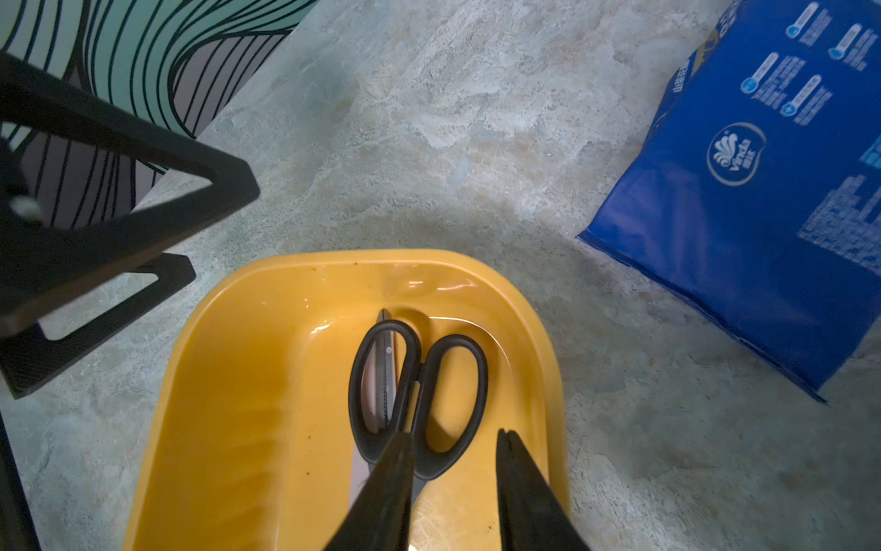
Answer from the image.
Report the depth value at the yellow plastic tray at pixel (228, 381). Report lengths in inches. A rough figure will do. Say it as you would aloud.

six inches

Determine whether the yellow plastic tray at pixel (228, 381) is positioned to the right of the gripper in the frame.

no

